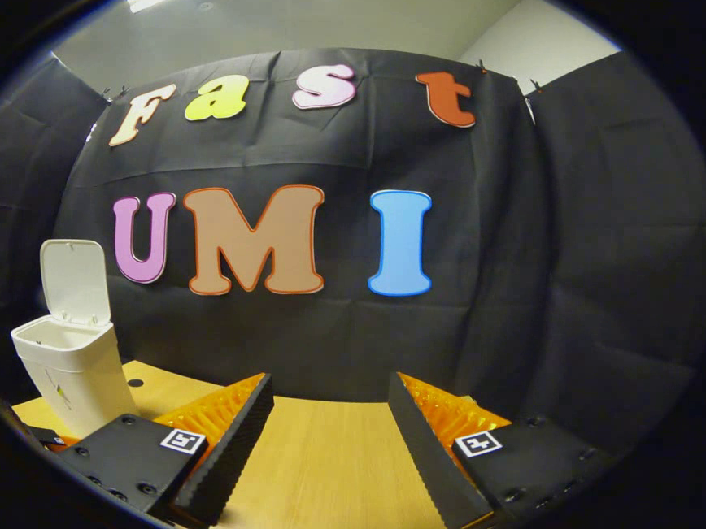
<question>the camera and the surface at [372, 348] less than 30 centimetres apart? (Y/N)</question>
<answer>N</answer>
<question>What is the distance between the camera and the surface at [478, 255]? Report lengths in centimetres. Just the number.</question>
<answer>64.1</answer>
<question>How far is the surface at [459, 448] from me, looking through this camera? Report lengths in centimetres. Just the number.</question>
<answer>6.2</answer>
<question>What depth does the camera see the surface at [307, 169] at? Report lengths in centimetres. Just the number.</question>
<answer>62.0</answer>
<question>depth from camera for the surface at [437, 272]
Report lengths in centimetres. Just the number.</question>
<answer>64.2</answer>
